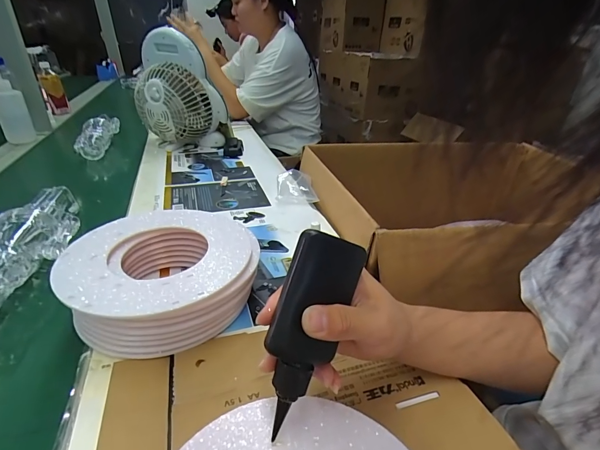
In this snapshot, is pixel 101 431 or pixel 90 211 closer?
pixel 101 431

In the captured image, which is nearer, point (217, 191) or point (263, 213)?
point (263, 213)

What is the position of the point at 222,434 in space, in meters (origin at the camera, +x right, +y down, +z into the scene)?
(-0.055, 0.150, 0.238)

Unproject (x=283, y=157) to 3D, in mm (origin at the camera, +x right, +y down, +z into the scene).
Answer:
(-67, -271, 1336)

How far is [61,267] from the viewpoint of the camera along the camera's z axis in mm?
331

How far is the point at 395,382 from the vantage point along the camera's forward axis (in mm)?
314

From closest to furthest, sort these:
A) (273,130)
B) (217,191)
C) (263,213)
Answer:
(263,213), (217,191), (273,130)

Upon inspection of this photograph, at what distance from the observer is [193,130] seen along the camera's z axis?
2.936 ft

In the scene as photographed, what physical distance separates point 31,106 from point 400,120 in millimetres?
2253

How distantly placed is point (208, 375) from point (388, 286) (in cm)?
27.0

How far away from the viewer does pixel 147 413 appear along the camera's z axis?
0.944ft

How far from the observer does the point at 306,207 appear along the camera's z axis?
639 millimetres

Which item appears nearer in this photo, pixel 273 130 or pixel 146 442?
pixel 146 442

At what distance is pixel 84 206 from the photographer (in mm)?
881

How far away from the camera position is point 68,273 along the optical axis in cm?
32.2

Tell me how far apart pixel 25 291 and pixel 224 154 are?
0.588 metres

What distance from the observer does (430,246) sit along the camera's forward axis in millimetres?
467

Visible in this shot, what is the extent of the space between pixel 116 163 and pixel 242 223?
0.570 metres

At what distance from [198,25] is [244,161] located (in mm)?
596

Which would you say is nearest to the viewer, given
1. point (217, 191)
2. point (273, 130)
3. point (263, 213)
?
point (263, 213)

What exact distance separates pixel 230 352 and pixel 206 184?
0.472 meters

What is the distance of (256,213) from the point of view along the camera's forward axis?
61.7 cm

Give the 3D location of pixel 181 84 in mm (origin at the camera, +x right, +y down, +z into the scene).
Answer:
(-293, -346, 818)
